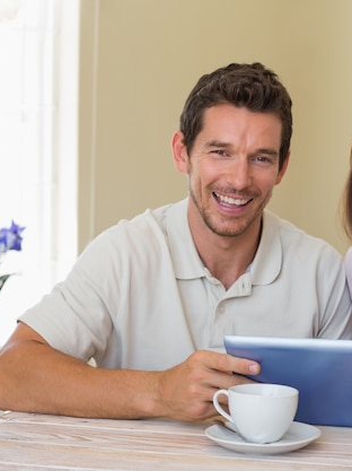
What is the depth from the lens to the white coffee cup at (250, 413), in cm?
117.7
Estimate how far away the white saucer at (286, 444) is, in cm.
120.5
